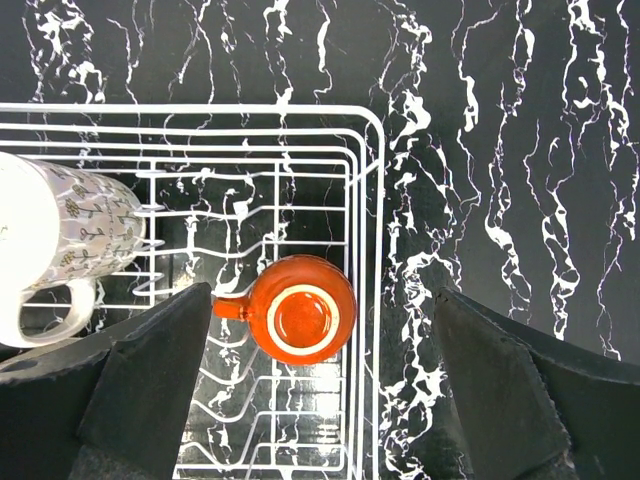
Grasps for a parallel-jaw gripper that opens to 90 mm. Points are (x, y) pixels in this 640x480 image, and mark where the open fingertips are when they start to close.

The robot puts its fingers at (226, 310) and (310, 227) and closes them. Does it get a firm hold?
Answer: No

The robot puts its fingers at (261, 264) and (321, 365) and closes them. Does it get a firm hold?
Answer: Yes

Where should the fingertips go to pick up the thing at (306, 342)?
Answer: [[262, 263], [335, 356]]

